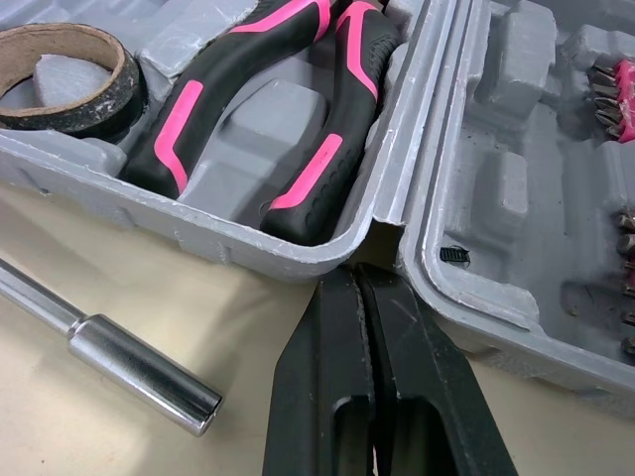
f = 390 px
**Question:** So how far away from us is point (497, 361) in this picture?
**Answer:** 0.086 m

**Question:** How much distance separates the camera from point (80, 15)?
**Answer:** 0.123 m

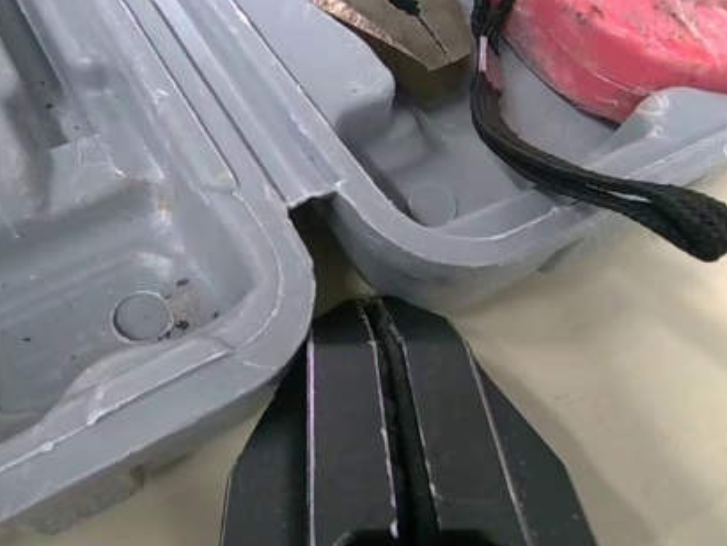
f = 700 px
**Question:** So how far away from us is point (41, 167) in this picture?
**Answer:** 0.088 m

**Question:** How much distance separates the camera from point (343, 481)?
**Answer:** 0.064 m

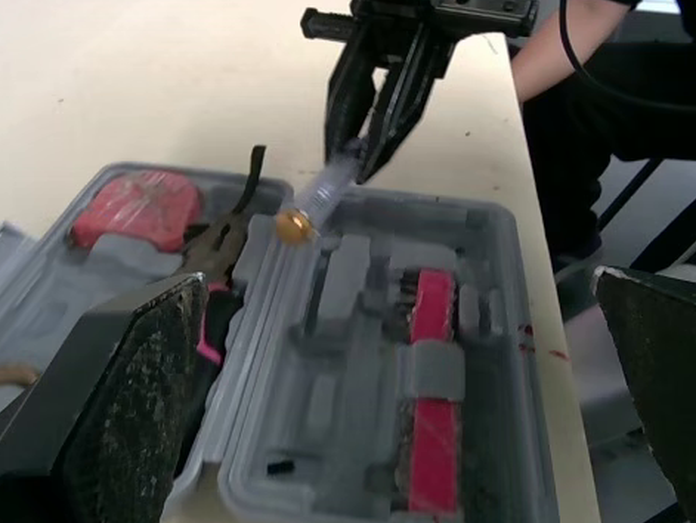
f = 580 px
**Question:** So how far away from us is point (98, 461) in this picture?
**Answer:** 0.063 m

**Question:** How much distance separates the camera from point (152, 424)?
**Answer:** 0.077 m

